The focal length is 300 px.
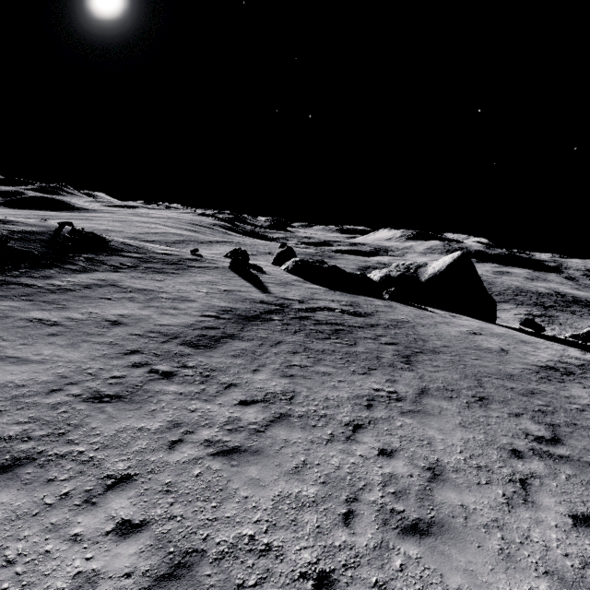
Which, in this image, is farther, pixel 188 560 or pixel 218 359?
pixel 218 359

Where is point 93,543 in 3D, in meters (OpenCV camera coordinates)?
(-3.22, 3.97, 4.71)

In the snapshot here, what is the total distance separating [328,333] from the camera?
50.5 ft

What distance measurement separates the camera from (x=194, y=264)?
26031 mm

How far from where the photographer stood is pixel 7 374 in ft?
28.2

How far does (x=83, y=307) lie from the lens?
14172mm

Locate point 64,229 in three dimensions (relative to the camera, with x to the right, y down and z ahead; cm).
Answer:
(-2102, -602, 2695)

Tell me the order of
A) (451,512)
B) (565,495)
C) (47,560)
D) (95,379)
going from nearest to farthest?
(47,560) → (451,512) → (565,495) → (95,379)

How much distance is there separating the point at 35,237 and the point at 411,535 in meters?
29.7

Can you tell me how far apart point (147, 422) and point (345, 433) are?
5191mm

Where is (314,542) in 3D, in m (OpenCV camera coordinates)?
(0.35, 4.37, 5.20)

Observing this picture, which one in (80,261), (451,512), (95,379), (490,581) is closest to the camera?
(490,581)

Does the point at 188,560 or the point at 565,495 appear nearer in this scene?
the point at 188,560

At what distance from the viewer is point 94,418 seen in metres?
7.40

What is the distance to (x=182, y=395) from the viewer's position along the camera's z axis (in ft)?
28.7

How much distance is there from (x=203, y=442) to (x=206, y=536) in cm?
227

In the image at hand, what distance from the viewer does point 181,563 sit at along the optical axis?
4.61 m

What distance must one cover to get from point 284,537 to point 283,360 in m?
6.83

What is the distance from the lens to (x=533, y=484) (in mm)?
7262

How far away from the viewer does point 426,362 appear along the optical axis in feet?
44.3

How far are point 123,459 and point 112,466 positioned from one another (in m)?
0.23

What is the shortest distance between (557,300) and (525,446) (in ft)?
252
